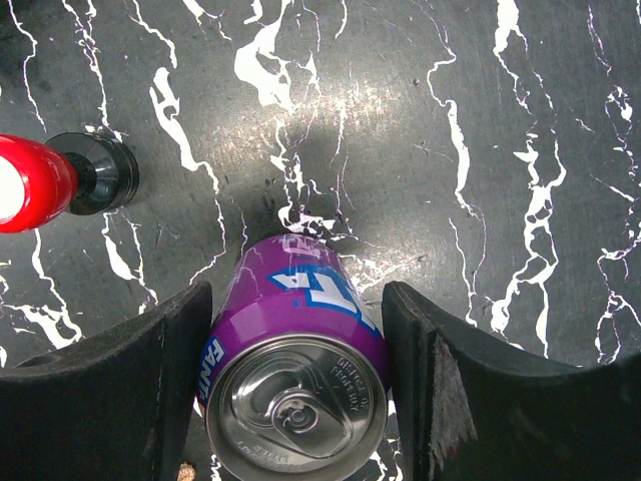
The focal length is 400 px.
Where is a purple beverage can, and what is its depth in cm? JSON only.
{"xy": [294, 370], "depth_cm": 11.1}
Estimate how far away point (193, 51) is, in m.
0.195
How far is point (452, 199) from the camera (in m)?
0.218
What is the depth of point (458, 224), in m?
0.222
